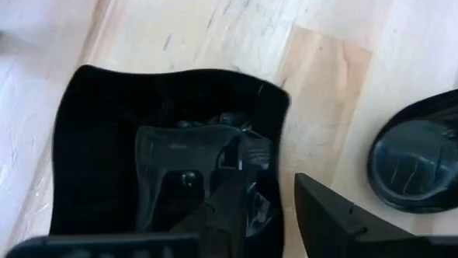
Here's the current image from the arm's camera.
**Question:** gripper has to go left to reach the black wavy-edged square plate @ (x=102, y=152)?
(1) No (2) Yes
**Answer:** 2

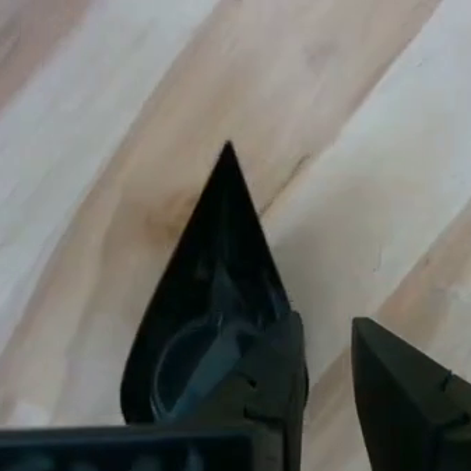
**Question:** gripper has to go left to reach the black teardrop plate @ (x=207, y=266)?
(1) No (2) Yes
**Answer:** 2

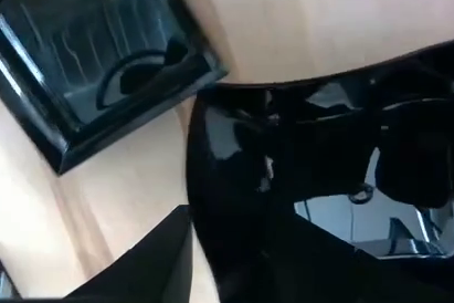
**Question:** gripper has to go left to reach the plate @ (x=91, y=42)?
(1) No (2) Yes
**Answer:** 2

